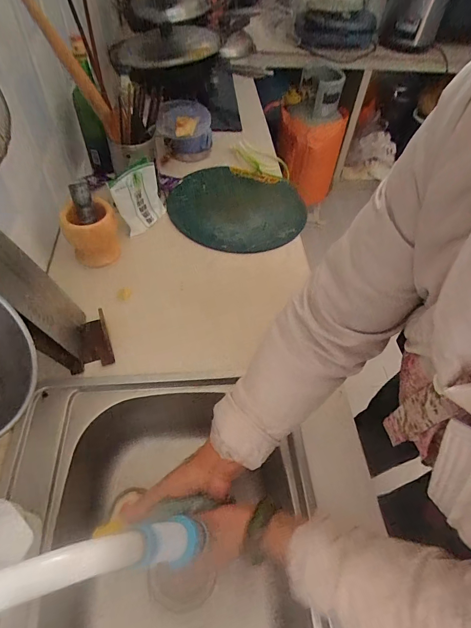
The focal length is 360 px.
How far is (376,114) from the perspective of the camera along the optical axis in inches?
76.98

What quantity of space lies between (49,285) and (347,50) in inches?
66.73

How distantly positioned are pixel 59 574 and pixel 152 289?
2.287 ft

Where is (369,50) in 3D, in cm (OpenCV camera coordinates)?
(58.8, -116.1, 157.1)

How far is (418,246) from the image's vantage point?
0.890 ft

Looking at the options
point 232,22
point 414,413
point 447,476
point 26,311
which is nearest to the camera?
point 447,476

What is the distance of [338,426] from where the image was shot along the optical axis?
0.56 m

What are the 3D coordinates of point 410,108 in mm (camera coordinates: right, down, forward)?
(981, -1150, 2002)

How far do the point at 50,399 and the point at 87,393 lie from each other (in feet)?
0.18

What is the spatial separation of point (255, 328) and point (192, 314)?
194 millimetres

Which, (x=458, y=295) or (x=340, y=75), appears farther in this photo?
(x=340, y=75)

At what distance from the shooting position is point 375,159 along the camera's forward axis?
1.99 m

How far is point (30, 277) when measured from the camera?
50.6 centimetres

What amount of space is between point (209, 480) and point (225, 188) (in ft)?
2.23

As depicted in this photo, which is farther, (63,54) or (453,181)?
(63,54)

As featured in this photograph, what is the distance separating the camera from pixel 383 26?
155.4cm

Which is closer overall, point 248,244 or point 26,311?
point 26,311

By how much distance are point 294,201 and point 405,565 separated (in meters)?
0.75

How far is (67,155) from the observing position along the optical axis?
0.94 metres

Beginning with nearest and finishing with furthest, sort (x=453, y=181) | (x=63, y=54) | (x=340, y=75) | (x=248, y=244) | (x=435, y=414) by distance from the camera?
(x=453, y=181), (x=435, y=414), (x=63, y=54), (x=248, y=244), (x=340, y=75)

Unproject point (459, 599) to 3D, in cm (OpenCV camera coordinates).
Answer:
(17.5, 22.2, 28.3)

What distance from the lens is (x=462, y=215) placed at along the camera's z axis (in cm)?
23.2

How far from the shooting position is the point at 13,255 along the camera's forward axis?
1.593 feet
